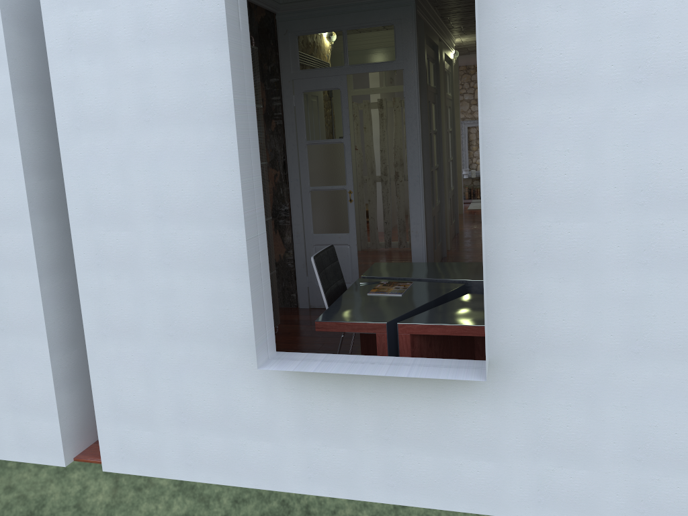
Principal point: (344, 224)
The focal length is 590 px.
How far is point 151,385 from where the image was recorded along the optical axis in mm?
2942

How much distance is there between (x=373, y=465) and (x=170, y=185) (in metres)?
1.57

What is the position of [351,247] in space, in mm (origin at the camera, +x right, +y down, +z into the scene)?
(72, 214, 5581)

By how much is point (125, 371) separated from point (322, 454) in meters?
1.07

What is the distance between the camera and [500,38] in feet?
7.37

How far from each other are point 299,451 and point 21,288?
5.44 ft

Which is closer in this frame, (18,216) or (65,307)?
(18,216)

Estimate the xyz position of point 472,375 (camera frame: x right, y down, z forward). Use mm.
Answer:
(501, 588, 2315)

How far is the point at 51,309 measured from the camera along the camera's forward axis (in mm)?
3108

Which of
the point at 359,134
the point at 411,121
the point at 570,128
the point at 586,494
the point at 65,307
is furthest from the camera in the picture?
the point at 359,134

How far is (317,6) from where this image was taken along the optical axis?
5297 millimetres

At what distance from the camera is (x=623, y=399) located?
2.33 m

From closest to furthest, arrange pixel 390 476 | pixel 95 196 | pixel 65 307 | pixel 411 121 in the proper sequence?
pixel 390 476 → pixel 95 196 → pixel 65 307 → pixel 411 121

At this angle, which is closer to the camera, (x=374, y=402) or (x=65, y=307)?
(x=374, y=402)

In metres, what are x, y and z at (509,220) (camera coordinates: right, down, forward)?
(0.65, -0.02, 2.34)

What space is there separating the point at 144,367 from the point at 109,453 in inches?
21.8

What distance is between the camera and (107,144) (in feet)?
9.16

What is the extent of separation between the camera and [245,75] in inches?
97.2

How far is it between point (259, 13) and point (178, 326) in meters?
3.59

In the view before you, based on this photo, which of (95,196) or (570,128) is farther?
(95,196)

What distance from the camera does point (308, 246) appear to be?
570 centimetres

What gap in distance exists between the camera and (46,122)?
310 cm

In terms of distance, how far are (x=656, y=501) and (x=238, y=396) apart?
5.96 feet
